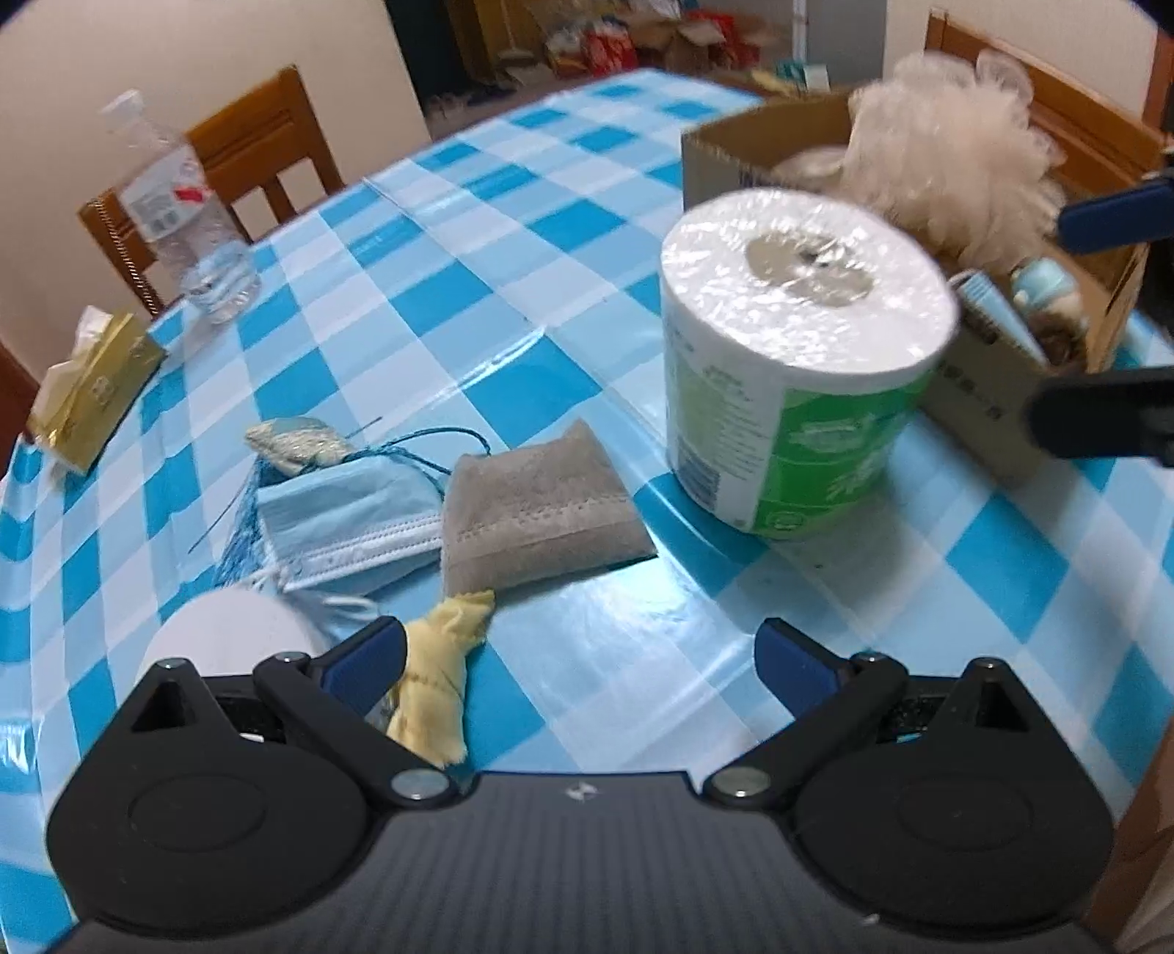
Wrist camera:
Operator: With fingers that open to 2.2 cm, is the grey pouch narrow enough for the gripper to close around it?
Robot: Nope.
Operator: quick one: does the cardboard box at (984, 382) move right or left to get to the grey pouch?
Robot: left
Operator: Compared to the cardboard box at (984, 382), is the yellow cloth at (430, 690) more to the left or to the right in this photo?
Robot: left
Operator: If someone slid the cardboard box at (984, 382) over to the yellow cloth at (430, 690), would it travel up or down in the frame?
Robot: down
